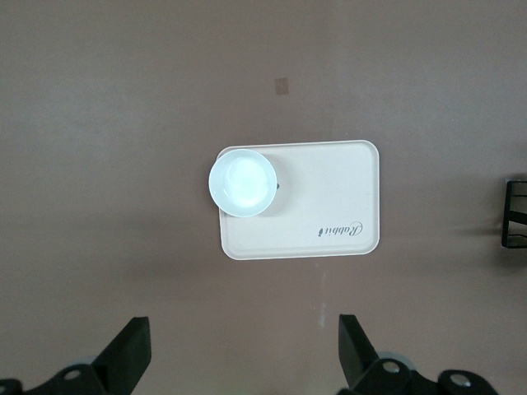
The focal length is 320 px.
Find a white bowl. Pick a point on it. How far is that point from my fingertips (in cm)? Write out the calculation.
Where the fingertips would meet: at (246, 321), depth ~ 16.4 cm
White bowl: at (242, 177), depth ~ 59.2 cm
Ahead = object depth - fingertip depth = 59.2 - 16.4 = 42.8 cm
Right of the fingertips ~ -3.3 cm
Down from the fingertips ~ -10.6 cm
Total distance = sqrt(ahead**2 + right**2 + down**2) = sqrt(42.8**2 + (-3.3)**2 + (-10.6)**2) = 44.2 cm
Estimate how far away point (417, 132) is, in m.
0.596
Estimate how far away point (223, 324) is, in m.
0.652
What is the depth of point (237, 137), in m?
0.602
